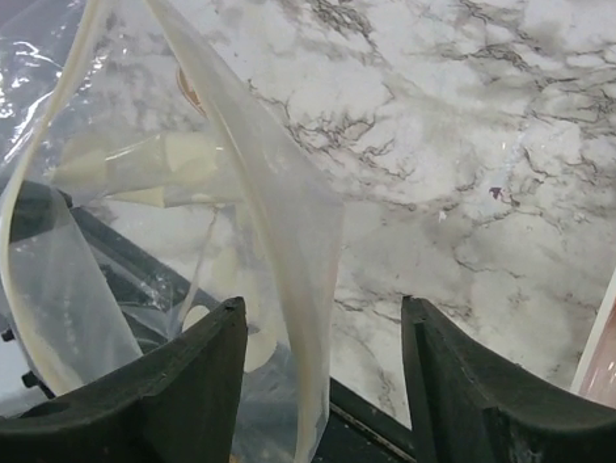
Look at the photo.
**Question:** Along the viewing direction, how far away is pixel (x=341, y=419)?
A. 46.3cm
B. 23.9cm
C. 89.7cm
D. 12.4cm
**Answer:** A

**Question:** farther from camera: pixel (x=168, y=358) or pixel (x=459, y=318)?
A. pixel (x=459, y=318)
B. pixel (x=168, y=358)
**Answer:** A

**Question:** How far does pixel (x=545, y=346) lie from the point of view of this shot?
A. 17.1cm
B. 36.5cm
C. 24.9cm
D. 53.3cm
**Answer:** B

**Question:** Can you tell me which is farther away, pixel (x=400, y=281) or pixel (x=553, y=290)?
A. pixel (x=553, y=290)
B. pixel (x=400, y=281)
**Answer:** B

